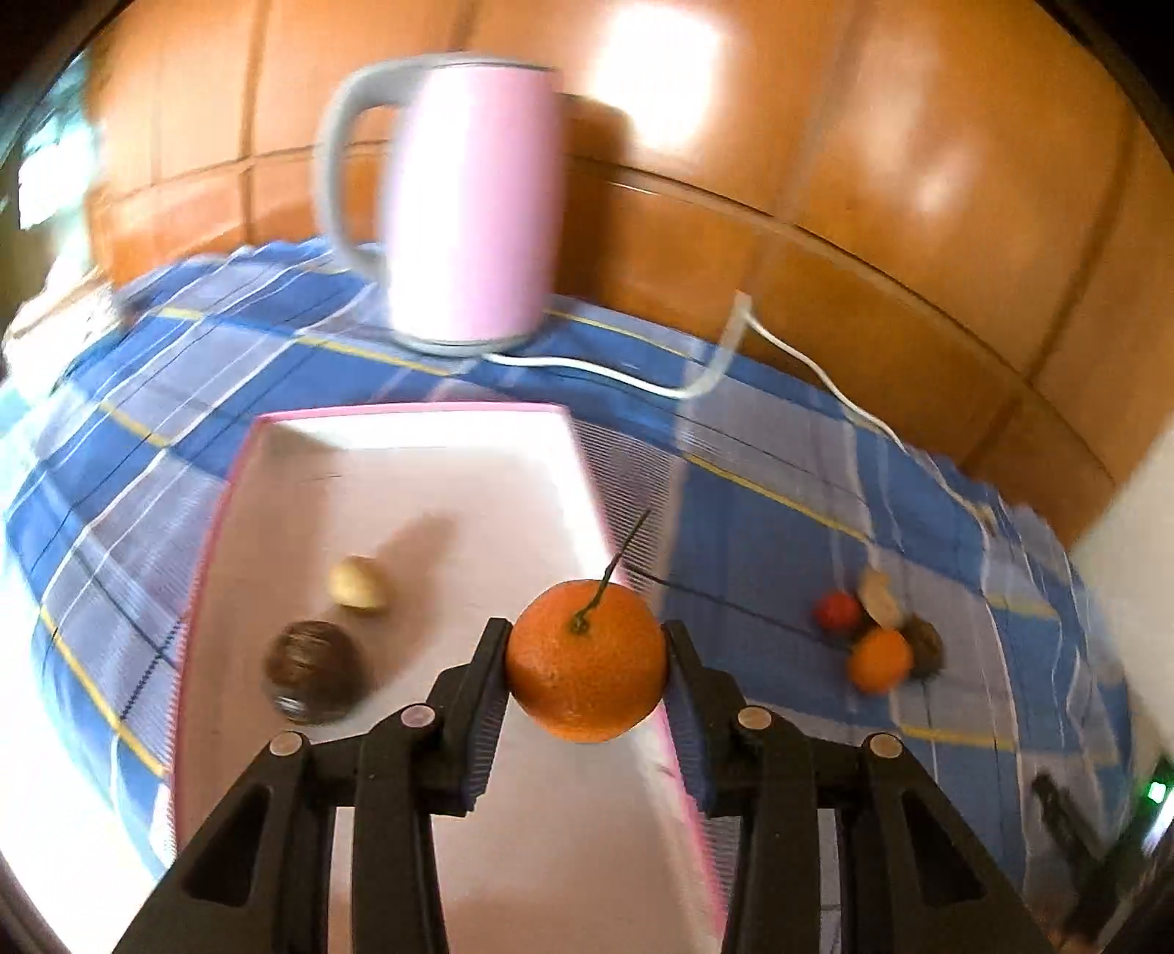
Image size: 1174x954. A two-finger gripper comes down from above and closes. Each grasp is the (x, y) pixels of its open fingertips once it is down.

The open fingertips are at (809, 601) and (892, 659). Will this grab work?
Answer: Yes

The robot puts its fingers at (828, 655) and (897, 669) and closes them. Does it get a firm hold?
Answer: Yes

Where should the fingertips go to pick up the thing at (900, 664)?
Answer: [[842, 582], [880, 703]]

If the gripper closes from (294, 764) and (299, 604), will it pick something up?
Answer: Yes

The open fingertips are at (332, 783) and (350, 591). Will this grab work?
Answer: No

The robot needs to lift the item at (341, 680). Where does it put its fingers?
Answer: [[238, 677], [412, 670]]

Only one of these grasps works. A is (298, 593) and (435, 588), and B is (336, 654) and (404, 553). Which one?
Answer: A

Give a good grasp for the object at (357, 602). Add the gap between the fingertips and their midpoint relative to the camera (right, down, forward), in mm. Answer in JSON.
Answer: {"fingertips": [[318, 614], [409, 578]], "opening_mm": 47, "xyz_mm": [-100, 39, 185]}

